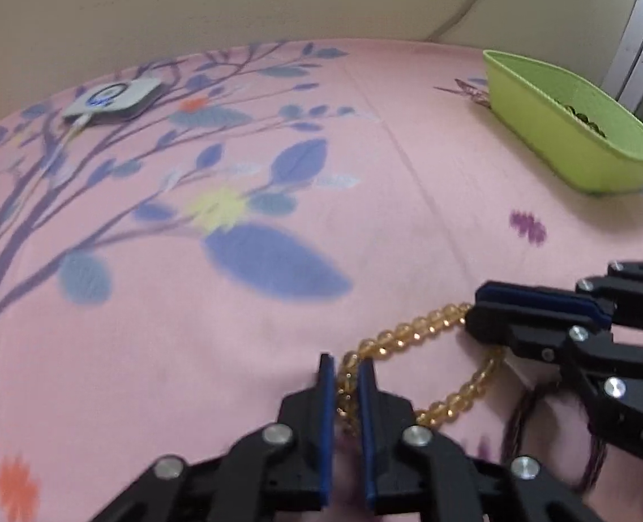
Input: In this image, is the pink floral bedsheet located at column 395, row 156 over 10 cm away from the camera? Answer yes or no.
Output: Yes
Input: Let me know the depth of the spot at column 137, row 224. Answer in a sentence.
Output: The camera is 16.9 cm from the spot at column 137, row 224.
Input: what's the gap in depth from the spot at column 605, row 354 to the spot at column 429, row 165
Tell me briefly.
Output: Roughly 13.1 cm farther from the camera.
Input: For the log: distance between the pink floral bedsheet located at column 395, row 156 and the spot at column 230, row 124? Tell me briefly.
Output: Roughly 11.8 cm.
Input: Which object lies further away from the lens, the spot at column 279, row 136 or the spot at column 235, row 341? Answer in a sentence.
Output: The spot at column 279, row 136 is further away.
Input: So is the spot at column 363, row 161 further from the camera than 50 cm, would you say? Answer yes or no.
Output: No
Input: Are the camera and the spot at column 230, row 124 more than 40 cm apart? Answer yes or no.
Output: No
